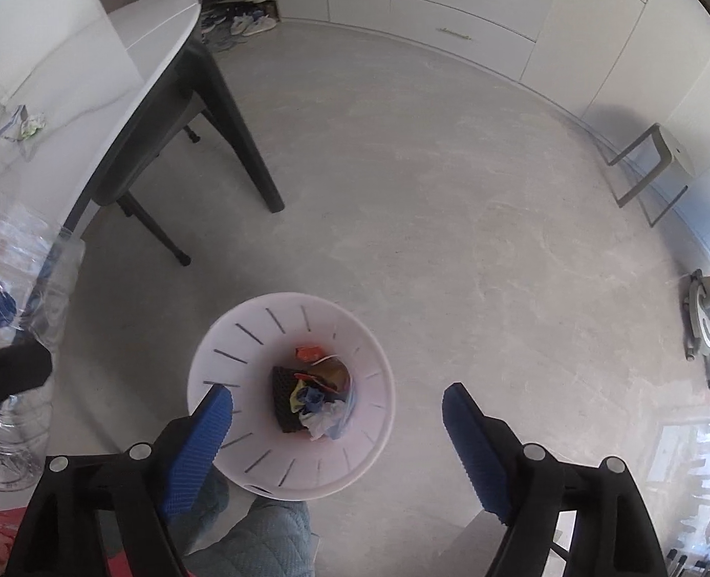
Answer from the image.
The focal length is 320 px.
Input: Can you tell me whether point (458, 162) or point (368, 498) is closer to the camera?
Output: point (368, 498)
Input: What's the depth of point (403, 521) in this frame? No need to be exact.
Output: 717mm
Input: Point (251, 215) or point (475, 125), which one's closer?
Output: point (251, 215)
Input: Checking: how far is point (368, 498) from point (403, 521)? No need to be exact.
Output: 134mm
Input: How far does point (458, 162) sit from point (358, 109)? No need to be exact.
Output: 475mm
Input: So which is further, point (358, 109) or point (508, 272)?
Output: point (358, 109)
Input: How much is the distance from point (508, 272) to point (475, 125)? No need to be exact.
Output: 698mm
